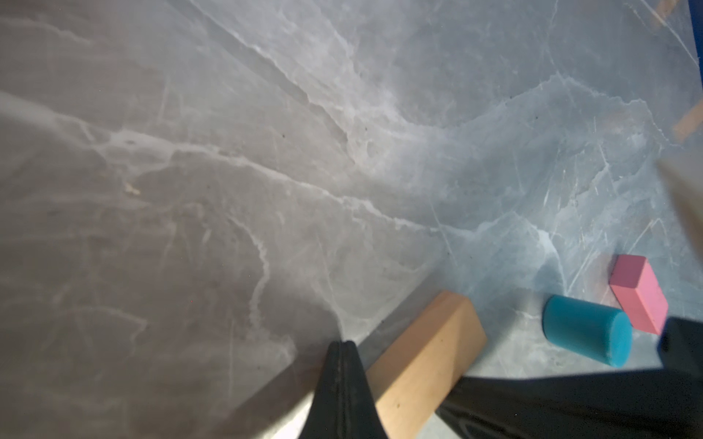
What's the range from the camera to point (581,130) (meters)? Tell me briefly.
Along the camera's viewing axis, point (581,130) is 0.180 m out.
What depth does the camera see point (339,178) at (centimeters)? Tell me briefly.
The depth of point (339,178) is 10.1 cm.
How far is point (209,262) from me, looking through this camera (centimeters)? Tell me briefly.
Measured from the camera, point (209,262) is 8.1 cm away.
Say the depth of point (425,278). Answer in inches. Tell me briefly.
The distance from the camera to point (425,278) is 4.7 in.
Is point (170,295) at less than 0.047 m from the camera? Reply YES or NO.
NO
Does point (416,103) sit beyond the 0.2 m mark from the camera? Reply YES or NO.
NO
